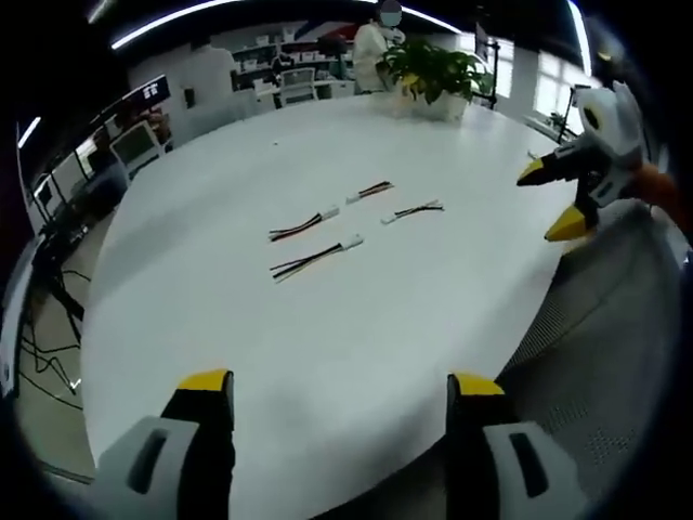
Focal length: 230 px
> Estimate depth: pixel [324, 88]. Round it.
Roughly 259 centimeters from the viewpoint.
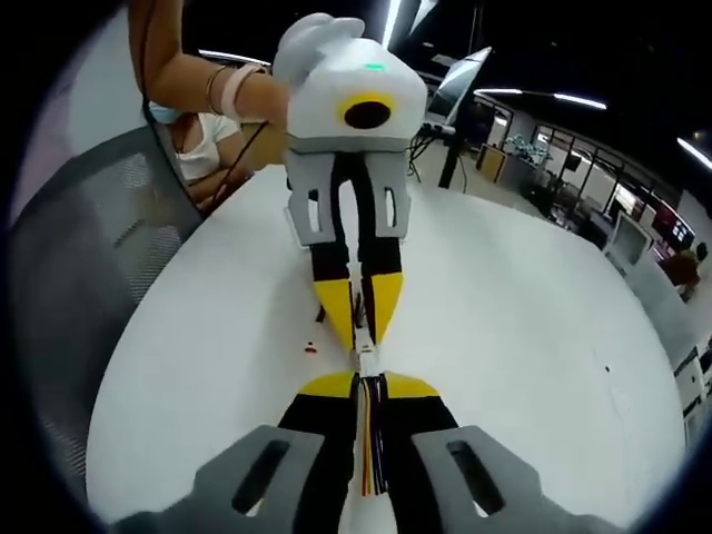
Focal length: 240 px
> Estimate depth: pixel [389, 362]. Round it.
Roughly 17 centimeters from the viewpoint.
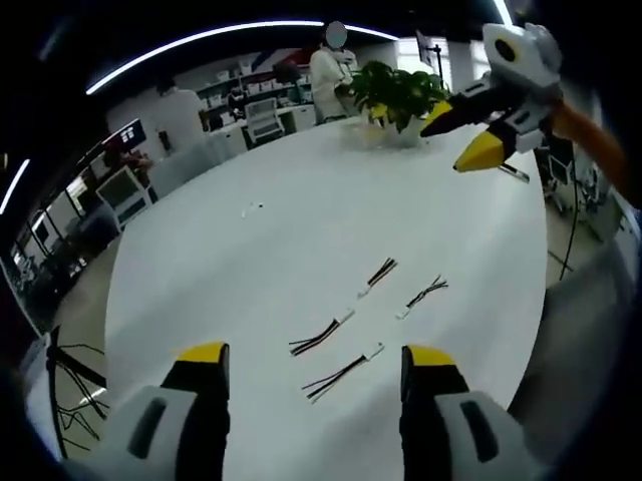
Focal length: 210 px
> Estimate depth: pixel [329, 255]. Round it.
Roughly 34 centimeters from the viewpoint.
